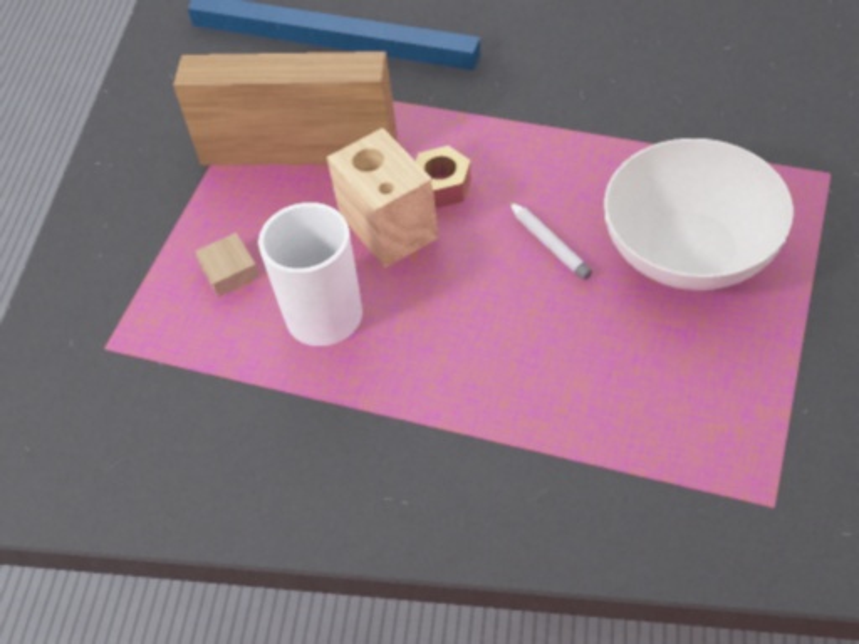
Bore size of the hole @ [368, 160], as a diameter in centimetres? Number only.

2

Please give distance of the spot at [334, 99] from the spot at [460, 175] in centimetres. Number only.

10

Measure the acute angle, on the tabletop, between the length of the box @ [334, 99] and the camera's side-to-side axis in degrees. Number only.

4

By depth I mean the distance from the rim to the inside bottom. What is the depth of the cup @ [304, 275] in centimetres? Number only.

7

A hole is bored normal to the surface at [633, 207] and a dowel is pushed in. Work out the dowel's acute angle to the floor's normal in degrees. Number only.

45

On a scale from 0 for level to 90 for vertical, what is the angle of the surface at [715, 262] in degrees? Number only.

1

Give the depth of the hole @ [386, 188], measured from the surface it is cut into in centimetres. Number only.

1

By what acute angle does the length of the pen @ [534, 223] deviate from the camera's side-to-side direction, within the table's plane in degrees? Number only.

55

